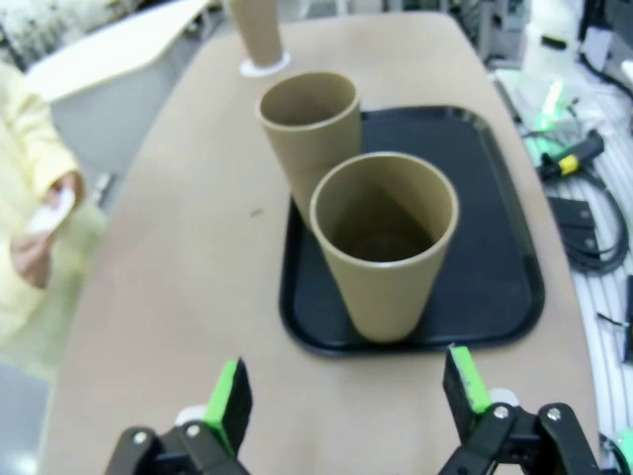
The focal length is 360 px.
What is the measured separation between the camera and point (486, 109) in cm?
46.5

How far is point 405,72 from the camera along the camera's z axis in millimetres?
546

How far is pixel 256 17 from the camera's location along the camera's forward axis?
0.519 metres

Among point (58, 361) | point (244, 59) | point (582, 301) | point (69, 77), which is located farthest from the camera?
point (69, 77)

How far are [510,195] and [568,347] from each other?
7.13 inches

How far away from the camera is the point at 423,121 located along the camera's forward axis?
1.509 ft

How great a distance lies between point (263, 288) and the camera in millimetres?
367

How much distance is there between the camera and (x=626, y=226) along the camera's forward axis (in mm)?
467

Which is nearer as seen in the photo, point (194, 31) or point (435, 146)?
point (435, 146)

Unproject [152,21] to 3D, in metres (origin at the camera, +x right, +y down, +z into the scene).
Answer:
(-0.604, -0.820, 1.055)

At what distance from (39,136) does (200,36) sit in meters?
3.399

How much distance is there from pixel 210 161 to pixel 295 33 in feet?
1.394

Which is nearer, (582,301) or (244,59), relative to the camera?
(582,301)

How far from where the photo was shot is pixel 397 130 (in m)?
0.457

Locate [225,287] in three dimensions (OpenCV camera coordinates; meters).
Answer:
(-0.098, 0.048, 0.377)

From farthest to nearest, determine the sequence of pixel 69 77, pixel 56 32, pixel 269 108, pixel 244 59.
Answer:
pixel 56 32 > pixel 69 77 > pixel 244 59 > pixel 269 108

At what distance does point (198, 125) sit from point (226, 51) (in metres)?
0.280

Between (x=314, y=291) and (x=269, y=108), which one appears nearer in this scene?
(x=269, y=108)

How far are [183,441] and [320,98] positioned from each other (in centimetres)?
29.1

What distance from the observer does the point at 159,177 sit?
503 millimetres

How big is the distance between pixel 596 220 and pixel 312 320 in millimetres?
529

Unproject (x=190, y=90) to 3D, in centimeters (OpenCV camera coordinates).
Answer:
(-24.9, -30.1, 63.9)

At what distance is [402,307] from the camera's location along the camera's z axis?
0.767ft
